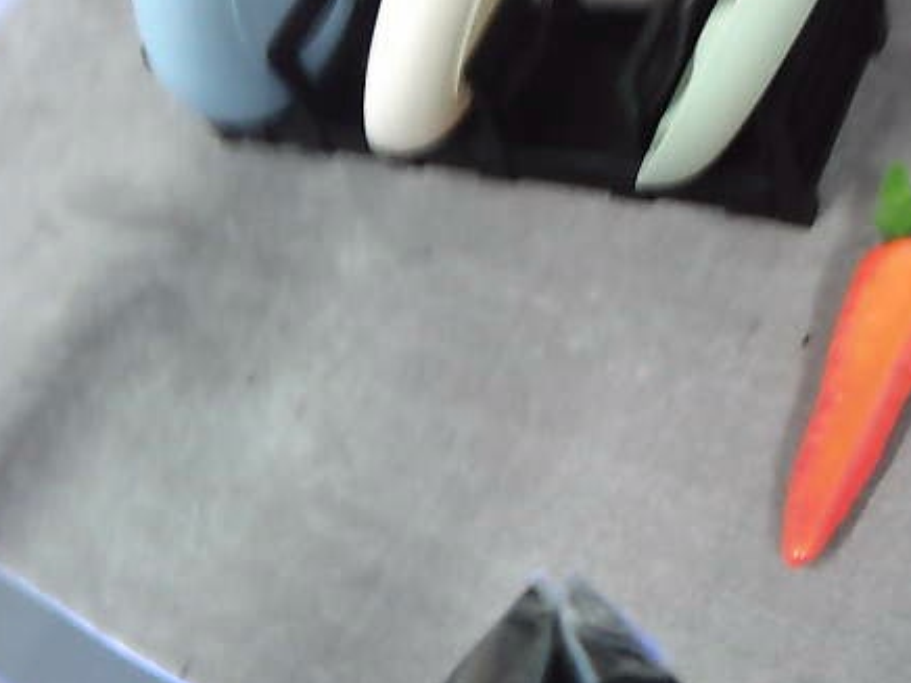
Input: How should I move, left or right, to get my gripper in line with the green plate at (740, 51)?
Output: To grasp the green plate, the jaws have to slide right.
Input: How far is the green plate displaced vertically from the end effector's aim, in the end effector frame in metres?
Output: According to the wrist camera, the green plate sits relative to the claw's center line at 0.074 m up.
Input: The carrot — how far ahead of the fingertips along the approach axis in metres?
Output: The forward offset of the carrot from the gripper's fingertips along the gripper's axis is 0.229 m.
